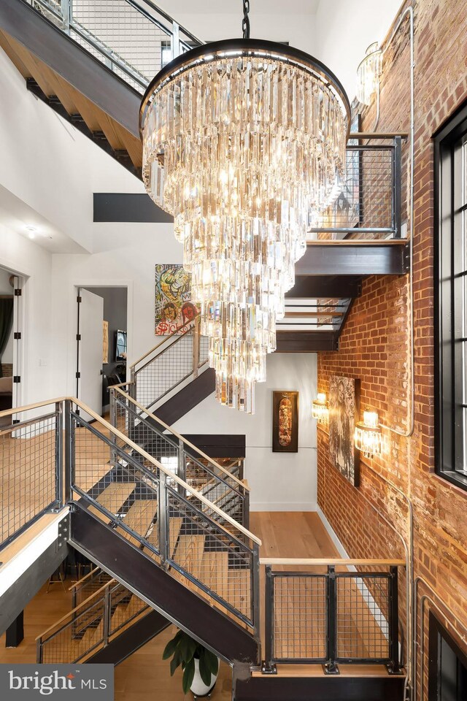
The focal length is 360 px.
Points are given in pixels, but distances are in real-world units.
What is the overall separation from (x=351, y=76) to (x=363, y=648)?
603 centimetres

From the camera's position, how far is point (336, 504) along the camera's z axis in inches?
204

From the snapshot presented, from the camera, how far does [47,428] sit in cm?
534

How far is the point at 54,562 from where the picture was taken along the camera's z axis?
2.52 metres

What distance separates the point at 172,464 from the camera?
5656 mm

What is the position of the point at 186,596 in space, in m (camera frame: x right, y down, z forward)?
(-0.38, 1.96, 2.84)

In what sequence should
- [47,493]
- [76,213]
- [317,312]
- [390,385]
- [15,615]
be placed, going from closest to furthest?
[15,615], [47,493], [390,385], [317,312], [76,213]

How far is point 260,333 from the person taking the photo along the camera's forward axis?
1463 mm

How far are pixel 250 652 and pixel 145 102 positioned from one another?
3.79 m

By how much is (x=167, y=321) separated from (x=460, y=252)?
15.1ft

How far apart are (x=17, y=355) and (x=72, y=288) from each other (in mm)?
1511

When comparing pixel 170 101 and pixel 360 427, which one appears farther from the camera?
pixel 360 427

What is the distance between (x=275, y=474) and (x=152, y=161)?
6.08 metres

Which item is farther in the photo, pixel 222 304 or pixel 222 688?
pixel 222 688

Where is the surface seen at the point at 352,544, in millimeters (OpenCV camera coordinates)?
(1467, 2382, 4375)

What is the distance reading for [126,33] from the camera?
5598 mm

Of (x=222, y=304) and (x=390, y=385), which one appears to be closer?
(x=222, y=304)

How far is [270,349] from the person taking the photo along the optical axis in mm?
1571

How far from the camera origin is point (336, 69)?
482 cm

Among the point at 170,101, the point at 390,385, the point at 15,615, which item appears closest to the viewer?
the point at 170,101

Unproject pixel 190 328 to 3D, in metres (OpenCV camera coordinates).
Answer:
(-0.64, -0.32, 5.30)

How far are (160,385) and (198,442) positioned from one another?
125 cm

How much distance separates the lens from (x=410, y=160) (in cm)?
284
